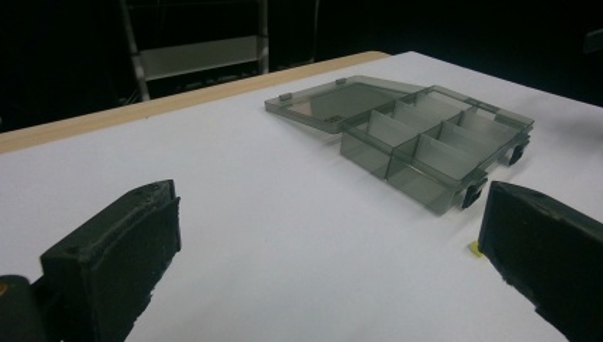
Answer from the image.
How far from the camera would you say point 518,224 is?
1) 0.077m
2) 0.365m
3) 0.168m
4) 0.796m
1) 0.077m
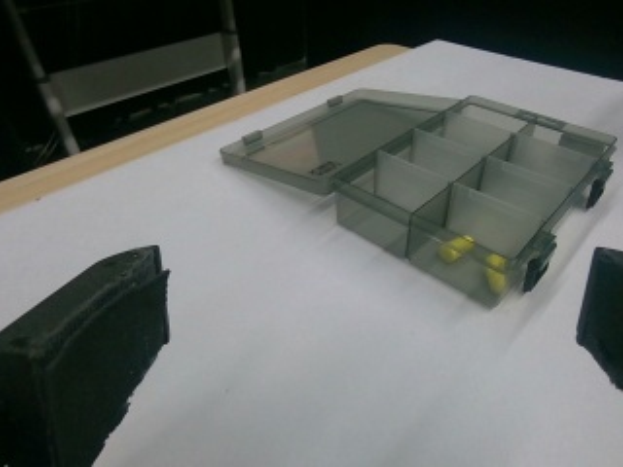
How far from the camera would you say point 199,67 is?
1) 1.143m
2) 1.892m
2) 1.892m
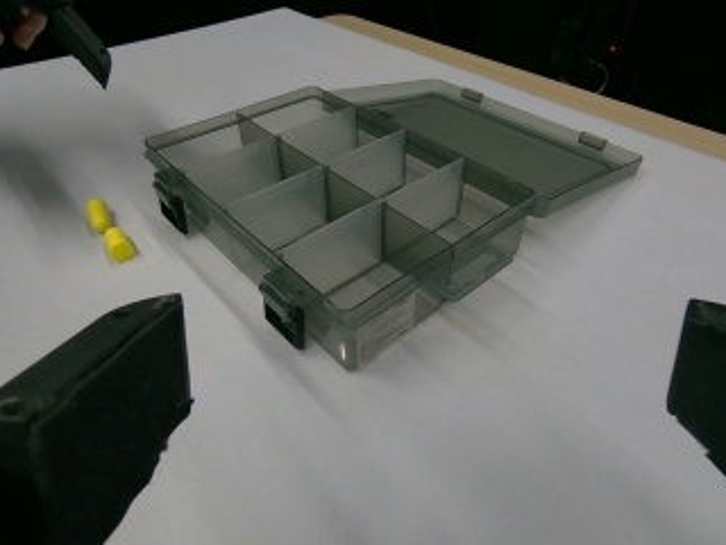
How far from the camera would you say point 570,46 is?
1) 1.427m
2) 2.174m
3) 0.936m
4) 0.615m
1) 1.427m
